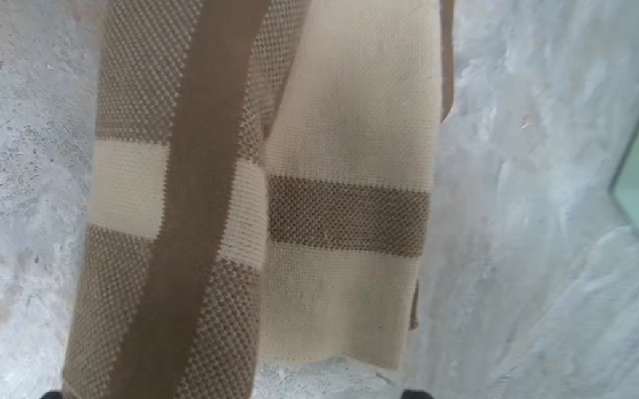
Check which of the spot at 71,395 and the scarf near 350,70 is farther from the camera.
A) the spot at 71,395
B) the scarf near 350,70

B

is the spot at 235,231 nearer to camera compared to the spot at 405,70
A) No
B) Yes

B

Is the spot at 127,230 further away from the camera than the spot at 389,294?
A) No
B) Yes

A

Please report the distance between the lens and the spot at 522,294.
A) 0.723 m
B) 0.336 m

B

